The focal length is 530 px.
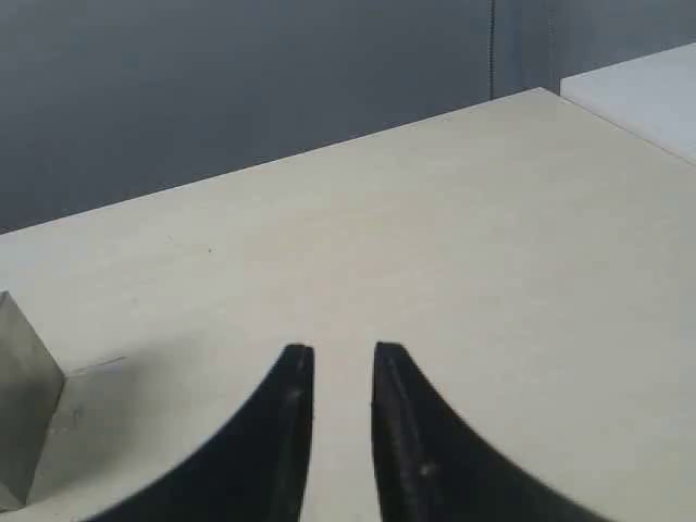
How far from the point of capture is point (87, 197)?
3.044ft

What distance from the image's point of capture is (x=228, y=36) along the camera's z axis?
84.5 centimetres

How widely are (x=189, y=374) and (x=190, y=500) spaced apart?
349 millimetres

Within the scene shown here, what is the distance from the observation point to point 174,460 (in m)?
0.332

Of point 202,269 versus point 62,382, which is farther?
point 202,269

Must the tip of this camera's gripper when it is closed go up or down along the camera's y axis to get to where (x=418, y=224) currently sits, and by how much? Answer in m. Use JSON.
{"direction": "up", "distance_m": 0.045}

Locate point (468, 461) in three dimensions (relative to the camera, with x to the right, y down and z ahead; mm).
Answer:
(17, 30, 73)

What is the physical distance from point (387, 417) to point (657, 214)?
0.427 metres

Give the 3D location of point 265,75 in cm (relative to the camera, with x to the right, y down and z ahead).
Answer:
(-13.3, -27.0, 89.1)

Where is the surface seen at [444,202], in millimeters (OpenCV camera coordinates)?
(94, -34, 516)

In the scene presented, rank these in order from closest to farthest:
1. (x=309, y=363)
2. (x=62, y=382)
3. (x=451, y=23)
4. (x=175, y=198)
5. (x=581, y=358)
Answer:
(x=309, y=363) < (x=581, y=358) < (x=62, y=382) < (x=175, y=198) < (x=451, y=23)

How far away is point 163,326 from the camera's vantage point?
44.2 centimetres

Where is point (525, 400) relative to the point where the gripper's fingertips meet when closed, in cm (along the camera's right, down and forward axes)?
(10.7, 6.5, 20.0)

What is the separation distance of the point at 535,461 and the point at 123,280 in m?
0.392

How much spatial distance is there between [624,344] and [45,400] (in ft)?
1.279

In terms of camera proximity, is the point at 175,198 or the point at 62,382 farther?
the point at 175,198

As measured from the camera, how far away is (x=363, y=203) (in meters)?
0.543

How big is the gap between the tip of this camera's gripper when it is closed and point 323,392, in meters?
0.245

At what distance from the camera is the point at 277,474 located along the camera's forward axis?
69 mm

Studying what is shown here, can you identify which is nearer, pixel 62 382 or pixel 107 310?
pixel 62 382

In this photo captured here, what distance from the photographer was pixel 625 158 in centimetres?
52.1

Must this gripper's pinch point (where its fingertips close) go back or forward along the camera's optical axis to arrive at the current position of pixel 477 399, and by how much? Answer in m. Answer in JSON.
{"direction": "forward", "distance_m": 0.207}

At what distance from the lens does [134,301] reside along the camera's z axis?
47.8 centimetres

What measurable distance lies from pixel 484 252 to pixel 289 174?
0.275 m

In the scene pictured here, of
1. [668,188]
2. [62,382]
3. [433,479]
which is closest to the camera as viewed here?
[433,479]

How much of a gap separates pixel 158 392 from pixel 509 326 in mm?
251

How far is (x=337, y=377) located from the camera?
36.2 centimetres
